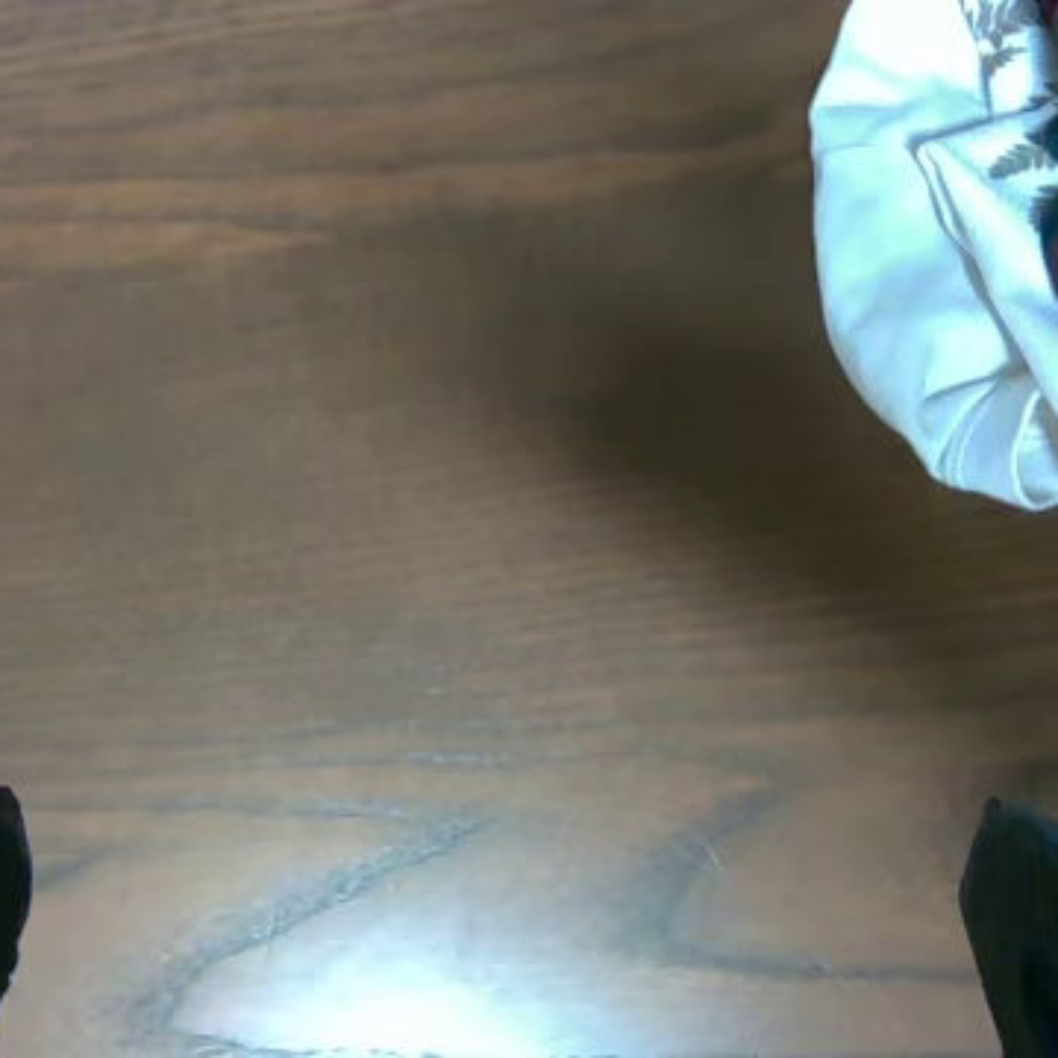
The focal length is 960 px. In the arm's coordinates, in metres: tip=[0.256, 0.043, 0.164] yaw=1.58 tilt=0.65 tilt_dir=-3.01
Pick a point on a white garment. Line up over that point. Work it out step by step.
White garment: pixel (1047, 421)
Spot straight below the gripper: (554, 783)
Error right in the picture ≈ 0.130 m
Error up in the picture ≈ 0.094 m
Picture right, in the arm's axes = (cos(yaw), sin(yaw)) = (cos(1.58), sin(1.58)) = (-0.009, 1.000)
Picture up, in the arm's axes = (-sin(yaw), cos(yaw)) = (-1.000, -0.009)
Move = error right × picture right + error up × picture up = 0.130 × (-0.009, 1.000) + 0.094 × (-1.000, -0.009) = (-0.095, 0.129) m
New position = tip + move = (0.256, 0.043) + (-0.095, 0.129) = (0.161, 0.172) m
Length of the move = √((-0.095)² + 0.129²) = 0.160 m
Lined up to begin with (within 0.02 m)? 0.160 ≥ 0.02, so no
